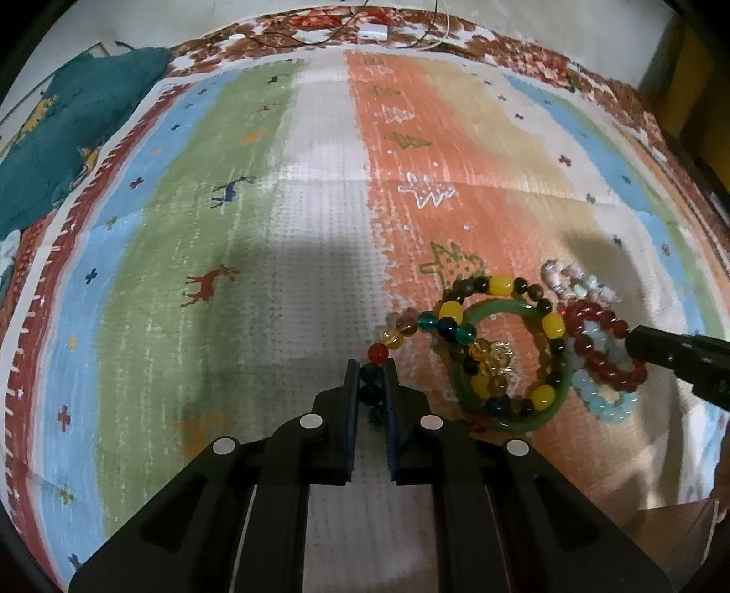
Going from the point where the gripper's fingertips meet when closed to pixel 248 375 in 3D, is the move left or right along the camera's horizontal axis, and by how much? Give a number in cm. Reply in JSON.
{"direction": "left", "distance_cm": 5.8}

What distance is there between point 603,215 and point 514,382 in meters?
0.22

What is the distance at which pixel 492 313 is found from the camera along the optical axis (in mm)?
146

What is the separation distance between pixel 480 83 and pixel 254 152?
394 millimetres

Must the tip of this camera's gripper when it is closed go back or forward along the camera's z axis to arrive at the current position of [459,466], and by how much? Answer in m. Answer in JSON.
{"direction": "back", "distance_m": 0.071}

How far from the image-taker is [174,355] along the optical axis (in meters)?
0.12

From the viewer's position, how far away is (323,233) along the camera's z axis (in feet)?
0.54

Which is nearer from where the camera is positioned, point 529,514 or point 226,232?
point 529,514

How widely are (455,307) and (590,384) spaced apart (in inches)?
4.10

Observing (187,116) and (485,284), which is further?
(187,116)

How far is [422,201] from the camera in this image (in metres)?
0.18

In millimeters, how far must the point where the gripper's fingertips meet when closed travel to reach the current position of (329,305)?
40

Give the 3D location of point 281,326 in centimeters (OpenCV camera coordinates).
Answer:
(-4.4, 1.3, 13.5)

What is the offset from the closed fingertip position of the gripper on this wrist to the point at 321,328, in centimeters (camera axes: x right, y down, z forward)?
(-2.4, -2.1, 0.6)

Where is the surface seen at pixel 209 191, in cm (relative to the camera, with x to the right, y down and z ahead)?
(-12.5, -8.5, 18.0)

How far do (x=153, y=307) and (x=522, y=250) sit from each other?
0.24m

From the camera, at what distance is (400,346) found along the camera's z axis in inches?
5.31

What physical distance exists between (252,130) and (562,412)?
0.34 meters

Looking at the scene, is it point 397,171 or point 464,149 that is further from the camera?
point 464,149

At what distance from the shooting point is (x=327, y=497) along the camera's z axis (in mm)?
98

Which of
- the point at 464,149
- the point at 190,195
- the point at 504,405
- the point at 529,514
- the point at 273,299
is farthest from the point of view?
the point at 464,149

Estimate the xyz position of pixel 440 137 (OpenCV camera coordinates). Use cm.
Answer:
(6.7, -15.6, 22.9)

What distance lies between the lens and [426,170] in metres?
0.20

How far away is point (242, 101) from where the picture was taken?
26.2 centimetres

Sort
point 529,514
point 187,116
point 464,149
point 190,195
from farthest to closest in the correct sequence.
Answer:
1. point 187,116
2. point 464,149
3. point 190,195
4. point 529,514

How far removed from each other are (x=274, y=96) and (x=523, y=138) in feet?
1.00

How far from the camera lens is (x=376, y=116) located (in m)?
0.24
